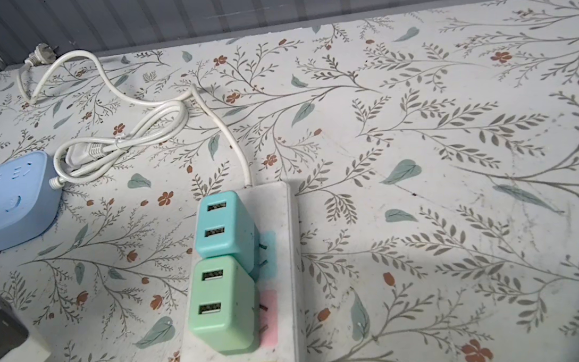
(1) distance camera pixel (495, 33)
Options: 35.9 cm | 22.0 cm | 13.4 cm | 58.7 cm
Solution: 35.9 cm
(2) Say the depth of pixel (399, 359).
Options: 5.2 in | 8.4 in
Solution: 8.4 in
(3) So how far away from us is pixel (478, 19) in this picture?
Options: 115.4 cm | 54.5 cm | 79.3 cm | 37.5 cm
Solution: 37.5 cm
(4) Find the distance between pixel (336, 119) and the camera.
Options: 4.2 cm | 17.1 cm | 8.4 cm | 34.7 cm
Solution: 34.7 cm
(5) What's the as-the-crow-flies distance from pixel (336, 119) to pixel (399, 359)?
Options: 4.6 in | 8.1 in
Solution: 8.1 in
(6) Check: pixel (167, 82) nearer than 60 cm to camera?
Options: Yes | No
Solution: Yes
